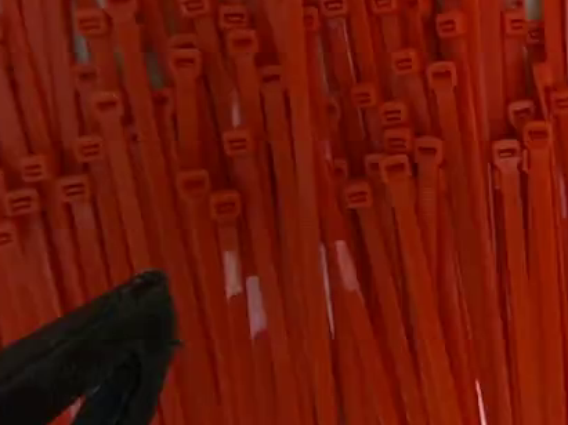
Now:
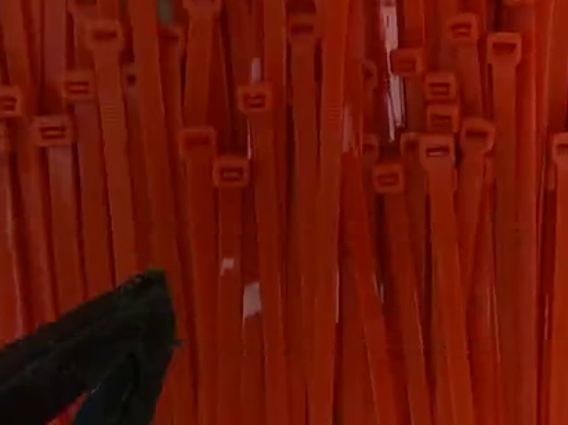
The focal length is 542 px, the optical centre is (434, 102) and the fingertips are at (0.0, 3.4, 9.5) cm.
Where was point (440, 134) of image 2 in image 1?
[396, 153]
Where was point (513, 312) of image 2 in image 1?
[478, 301]
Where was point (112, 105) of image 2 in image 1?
[120, 161]
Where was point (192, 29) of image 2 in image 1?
[179, 90]
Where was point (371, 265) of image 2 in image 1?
[352, 273]
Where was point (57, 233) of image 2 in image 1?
[88, 275]
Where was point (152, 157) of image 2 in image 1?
[158, 201]
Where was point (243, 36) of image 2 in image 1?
[223, 90]
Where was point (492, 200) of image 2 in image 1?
[448, 205]
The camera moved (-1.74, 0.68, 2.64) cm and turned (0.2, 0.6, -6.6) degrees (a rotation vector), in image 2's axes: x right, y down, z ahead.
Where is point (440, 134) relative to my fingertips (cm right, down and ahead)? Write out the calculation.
Same point in image 1: (396, 153)
Lens distortion: small
With the camera's turn undone = (396, 153) rotated by (-0.2, -0.6, 6.6) degrees = (385, 150)
Parallax in x = 385 − 440 = -55 px
Pixels from centre = 385 − 434 = -49 px
Depth = (focal length × move right − pixels from centre × move ahead) ÷ parallax = (542 × (-1.74) − (-49) × 2.64) ÷ (-55) = (-943.08 − (-129.36)) ÷ (-55) = -813.72 ÷ (-55) = 14.8 cm
Right of the camera = (x − centre x) × depth ÷ focal length = (440 − 434) × 14.8 ÷ 542 = 0.2 cm
Down from the camera = (y − centre y) × depth ÷ focal length = (134 − 102) × 14.8 ÷ 542 = 0.9 cm
From the fingertips = (right, down, depth) − fingertips = (0.2, 0.9, 14.8) − (0.0, 3.4, 9.5) = (0.2, -2.5, 5.3) cm
Would the fingertips close on that exact spot? no
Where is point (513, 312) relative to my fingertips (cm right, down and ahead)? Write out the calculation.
Same point in image 1: (478, 301)
Lens distortion: small
With the camera's turn undone = (478, 301) rotated by (-0.2, -0.6, 6.6) degrees = (449, 306)
Parallax in x = 449 − 513 = -64 px
Pixels from centre = 449 − 434 = 15 px
Depth = (focal length × move right − pixels from centre × move ahead) ÷ parallax = (542 × (-1.74) − 15 × 2.64) ÷ (-64) = (-943.08 − 39.6) ÷ (-64) = -982.68 ÷ (-64) = 15.4 cm
Right of the camera = (x − centre x) × depth ÷ focal length = (513 − 434) × 15.4 ÷ 542 = 2.2 cm
Down from the camera = (y − centre y) × depth ÷ focal length = (312 − 102) × 15.4 ÷ 542 = 6.0 cm
From the fingertips = (right, down, depth) − fingertips = (2.2, 6.0, 15.4) − (0.0, 3.4, 9.5) = (2.2, 2.6, 5.9) cm
Would the fingertips close on that exact spot? no
